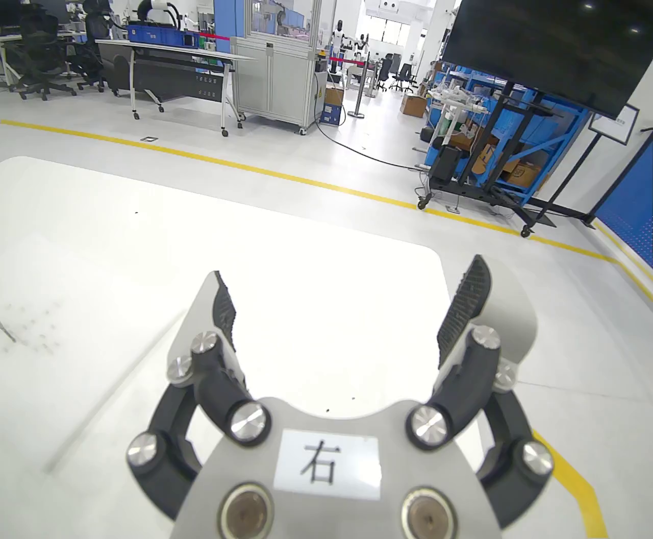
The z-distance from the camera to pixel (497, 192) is 2.34 metres.
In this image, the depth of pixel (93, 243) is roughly 0.38 metres.
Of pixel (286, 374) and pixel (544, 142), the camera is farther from pixel (544, 142).
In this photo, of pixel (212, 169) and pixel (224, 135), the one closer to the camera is pixel (212, 169).
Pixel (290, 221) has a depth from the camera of 0.54 metres.
